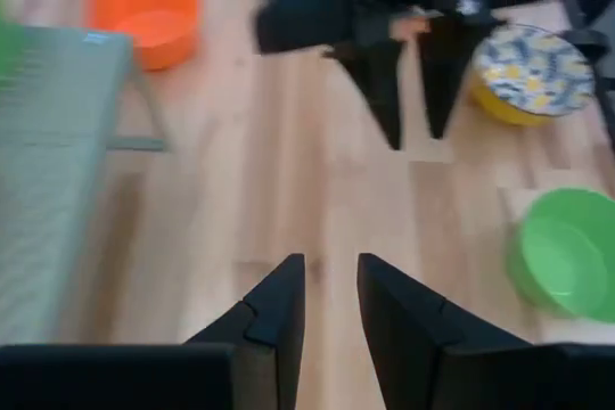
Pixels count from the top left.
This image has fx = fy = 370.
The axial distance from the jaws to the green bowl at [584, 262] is 21 centimeters.
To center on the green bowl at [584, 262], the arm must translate right.
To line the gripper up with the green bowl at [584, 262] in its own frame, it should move 26 centimeters to the right and 11 centimeters down.
